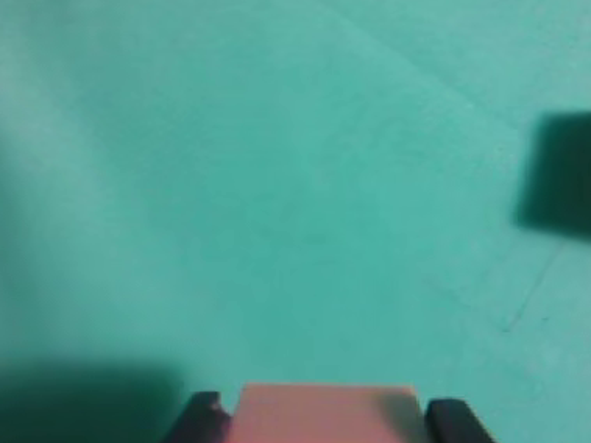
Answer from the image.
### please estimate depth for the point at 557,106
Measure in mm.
About 205mm.

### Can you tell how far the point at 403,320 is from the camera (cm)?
About 21.2cm.

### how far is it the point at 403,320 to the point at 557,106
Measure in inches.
About 2.8in.

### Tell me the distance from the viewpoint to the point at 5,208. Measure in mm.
About 245mm.

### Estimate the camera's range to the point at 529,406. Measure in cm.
About 20.4cm.

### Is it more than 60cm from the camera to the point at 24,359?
No.

